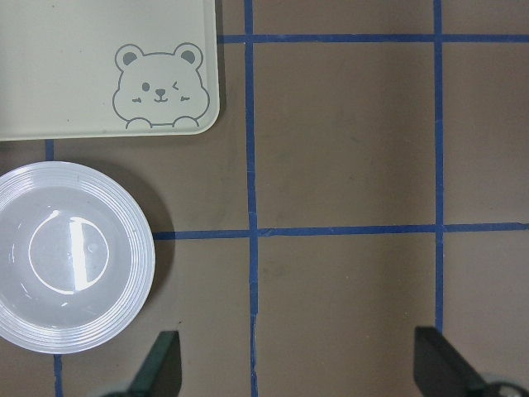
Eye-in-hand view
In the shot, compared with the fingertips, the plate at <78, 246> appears higher.
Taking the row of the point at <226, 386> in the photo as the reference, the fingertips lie above it.
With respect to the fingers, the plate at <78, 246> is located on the left.
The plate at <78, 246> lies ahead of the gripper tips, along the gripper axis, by 12 inches.
